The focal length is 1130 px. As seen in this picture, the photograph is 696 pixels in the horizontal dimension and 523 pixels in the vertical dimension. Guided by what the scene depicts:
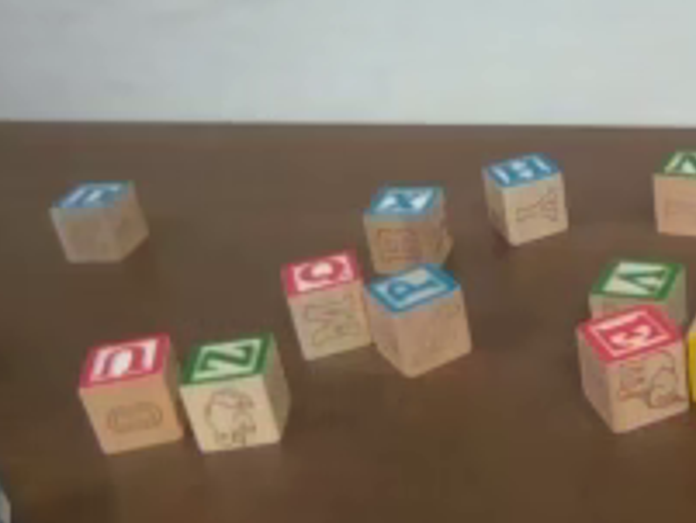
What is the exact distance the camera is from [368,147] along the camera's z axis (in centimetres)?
68.0

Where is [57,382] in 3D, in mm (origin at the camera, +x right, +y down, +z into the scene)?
(-117, 51, 510)

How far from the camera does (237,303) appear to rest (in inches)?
21.27

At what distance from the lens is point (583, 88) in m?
0.639

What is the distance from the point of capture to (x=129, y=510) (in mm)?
419

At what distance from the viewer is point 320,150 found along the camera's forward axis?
689mm

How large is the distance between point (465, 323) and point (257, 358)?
8.3 cm

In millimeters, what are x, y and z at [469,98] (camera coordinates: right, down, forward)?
(74, -97, 676)

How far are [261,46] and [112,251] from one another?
18.5 cm

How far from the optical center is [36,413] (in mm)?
491

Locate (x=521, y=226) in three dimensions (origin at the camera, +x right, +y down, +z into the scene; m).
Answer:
(0.083, -0.017, 0.533)

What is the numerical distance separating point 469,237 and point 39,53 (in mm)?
382

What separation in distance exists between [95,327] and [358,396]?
153mm

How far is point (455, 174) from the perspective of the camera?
62.1cm

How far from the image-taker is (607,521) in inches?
13.94

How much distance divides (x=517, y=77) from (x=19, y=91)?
1.186 ft

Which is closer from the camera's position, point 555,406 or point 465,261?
point 555,406

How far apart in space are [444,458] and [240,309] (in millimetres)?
161

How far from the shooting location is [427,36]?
0.669m
